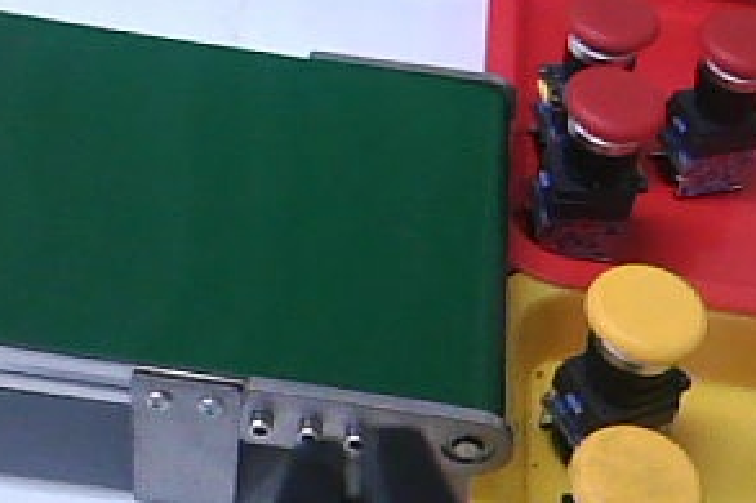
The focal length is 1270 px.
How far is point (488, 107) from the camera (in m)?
0.467
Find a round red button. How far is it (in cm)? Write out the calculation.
Location: (612, 107)
Edges: (566, 110), (664, 110)
Apparent size = 664 - 566 = 98 px
Real size ≈ 3.5 cm
Depth = focal length * real size / apparent size = 1270 * 3.5 / 98 = 45.4 cm
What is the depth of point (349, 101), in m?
0.460
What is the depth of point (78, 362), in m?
0.373
